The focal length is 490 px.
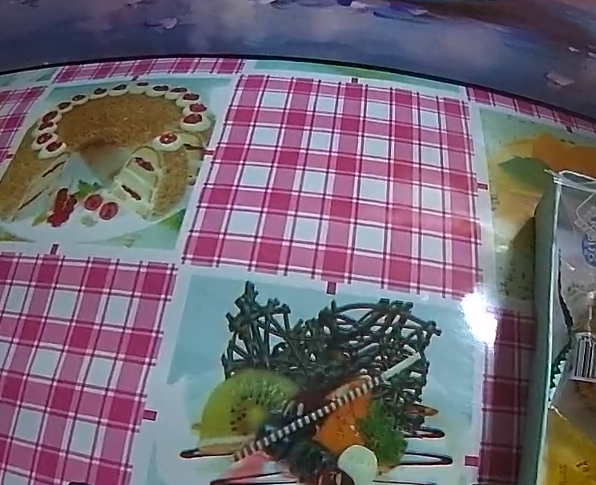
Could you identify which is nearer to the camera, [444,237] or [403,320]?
[403,320]

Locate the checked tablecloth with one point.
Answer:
(336, 191)

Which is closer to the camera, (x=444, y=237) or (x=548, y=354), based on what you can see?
(x=548, y=354)

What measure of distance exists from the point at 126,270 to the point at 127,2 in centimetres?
16.8

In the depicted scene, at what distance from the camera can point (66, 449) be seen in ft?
0.52

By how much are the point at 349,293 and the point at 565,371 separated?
0.286 ft

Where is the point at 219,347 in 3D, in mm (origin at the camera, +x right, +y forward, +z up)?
(-29, 179, -39)

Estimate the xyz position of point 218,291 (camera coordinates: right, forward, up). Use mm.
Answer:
(-31, 191, -19)

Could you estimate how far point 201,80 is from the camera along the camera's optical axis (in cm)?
26.2

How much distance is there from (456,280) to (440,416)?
0.06 m

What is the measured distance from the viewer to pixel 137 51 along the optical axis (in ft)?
0.91

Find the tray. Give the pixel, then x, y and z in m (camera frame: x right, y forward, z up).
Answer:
(540,367), at (0.084, 0.151, -0.039)

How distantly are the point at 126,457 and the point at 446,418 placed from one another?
117mm

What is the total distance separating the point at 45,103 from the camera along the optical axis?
26.2 centimetres

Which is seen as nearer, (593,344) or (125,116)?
(593,344)

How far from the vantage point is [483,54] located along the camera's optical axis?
0.801 ft

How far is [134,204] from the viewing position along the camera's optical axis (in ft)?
0.71

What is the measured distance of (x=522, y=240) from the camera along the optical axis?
205 mm

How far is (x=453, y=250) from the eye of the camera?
0.20 m
